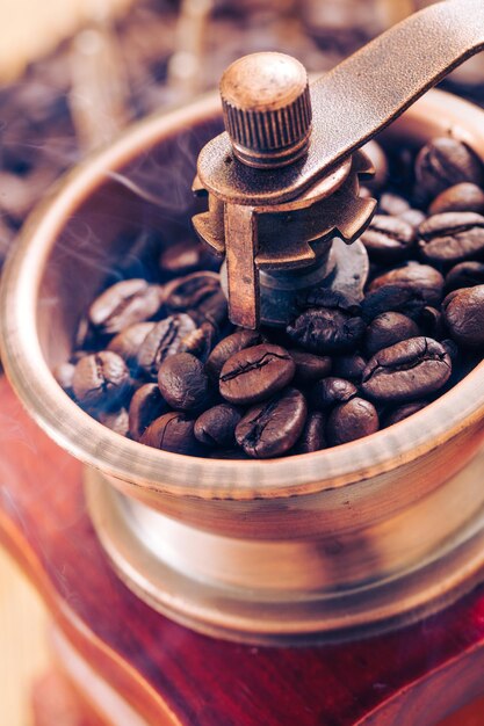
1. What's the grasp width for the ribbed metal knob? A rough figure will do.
0.01 meters
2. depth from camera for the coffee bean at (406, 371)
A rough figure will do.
0.16 meters
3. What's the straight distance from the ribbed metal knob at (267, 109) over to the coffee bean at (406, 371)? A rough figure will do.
0.04 meters
